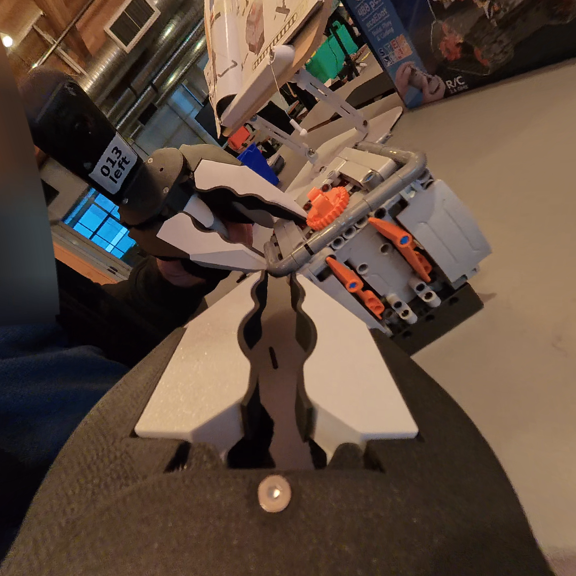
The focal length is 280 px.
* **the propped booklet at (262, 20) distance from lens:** 36.3 centimetres
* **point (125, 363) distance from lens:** 32.5 centimetres
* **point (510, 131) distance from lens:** 25.3 centimetres
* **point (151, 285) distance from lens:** 34.2 centimetres
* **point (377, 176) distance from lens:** 14.4 centimetres
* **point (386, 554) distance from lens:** 4.1 centimetres
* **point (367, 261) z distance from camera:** 15.6 centimetres
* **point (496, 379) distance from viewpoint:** 14.8 centimetres
